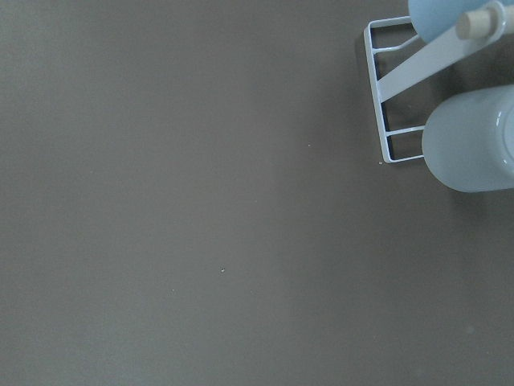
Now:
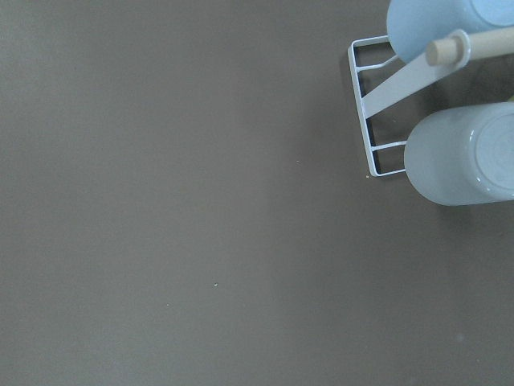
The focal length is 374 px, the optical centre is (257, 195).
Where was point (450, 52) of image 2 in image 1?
[483, 25]
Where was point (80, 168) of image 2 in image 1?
[85, 148]
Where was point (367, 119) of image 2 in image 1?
[382, 103]
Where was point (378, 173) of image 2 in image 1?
[392, 159]
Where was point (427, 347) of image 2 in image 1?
[437, 339]
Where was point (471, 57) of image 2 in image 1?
[505, 31]
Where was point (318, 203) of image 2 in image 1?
[329, 189]
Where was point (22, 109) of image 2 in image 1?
[26, 86]
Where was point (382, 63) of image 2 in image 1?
[400, 45]
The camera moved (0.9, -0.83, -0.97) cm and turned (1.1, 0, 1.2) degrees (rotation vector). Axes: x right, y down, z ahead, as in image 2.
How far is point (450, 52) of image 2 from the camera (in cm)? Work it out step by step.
In image 1: (483, 25)
Lens distortion: small
Without the rotation = (483, 25) rotated by (-1.1, 0, -1.2) degrees = (478, 29)
Disparity in x = 478 - 450 = 28 px
Pixels from centre = 478 - 257 = 221 px
Depth = (focal length × move right - pixels from centre × move ahead) / disparity = (374 × 0.9 - 221 × (-0.97)) / 28 = (336.6 - (-214.37)) / 28 = 550.97 / 28 = 19.7 cm
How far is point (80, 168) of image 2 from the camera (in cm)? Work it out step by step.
In image 1: (85, 148)
Lens distortion: small
Without the rotation = (85, 148) rotated by (-1.1, 0, -1.2) degrees = (84, 159)
Disparity in y = 159 - 168 = -9 px, too small to triangulate
Estimated depth ≈ 36.2 cm
